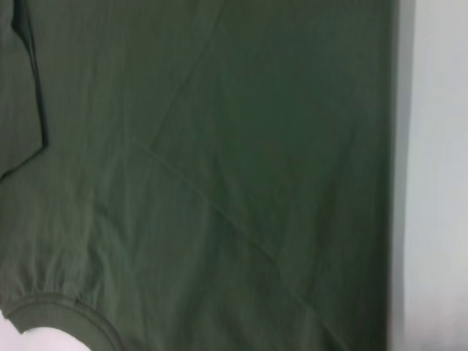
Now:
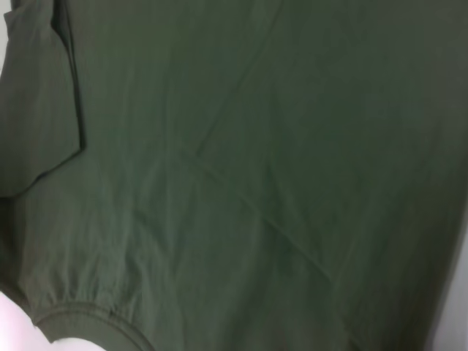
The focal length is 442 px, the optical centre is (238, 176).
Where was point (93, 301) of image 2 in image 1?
[59, 291]
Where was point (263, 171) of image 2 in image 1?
[210, 162]
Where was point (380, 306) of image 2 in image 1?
[310, 278]
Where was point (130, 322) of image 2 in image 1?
[94, 309]
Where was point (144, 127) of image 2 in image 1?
[102, 124]
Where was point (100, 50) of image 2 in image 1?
[59, 50]
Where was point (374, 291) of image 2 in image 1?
[304, 265]
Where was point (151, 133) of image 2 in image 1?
[108, 129]
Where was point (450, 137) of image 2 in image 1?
[363, 127]
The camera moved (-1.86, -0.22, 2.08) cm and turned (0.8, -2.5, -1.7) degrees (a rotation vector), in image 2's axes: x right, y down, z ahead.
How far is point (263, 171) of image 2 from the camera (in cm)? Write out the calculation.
Match in image 1: (210, 162)
Lens distortion: small
With the camera's turn undone = (210, 162) rotated by (-0.8, 2.5, 1.7) degrees = (230, 168)
Disparity in x = 230 − 263 = -33 px
Pixels from centre = 230 − 238 = -8 px
Depth = (focal length × move right − pixels from centre × move ahead) / disparity = (442 × (-1.86) − (-8) × 2.08) / (-33) = (-822.12 − (-16.64)) / (-33) = -805.48 / (-33) = 24.4 cm
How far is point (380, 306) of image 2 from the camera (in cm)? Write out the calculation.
Match in image 1: (310, 278)
Lens distortion: small
With the camera's turn undone = (310, 278) rotated by (-0.8, 2.5, 1.7) degrees = (327, 288)
Disparity in x = 327 − 380 = -53 px
Pixels from centre = 327 − 238 = 89 px
Depth = (focal length × move right − pixels from centre × move ahead) / disparity = (442 × (-1.86) − 89 × 2.08) / (-53) = (-822.12 − 185.12) / (-53) = -1007.24 / (-53) = 19.0 cm
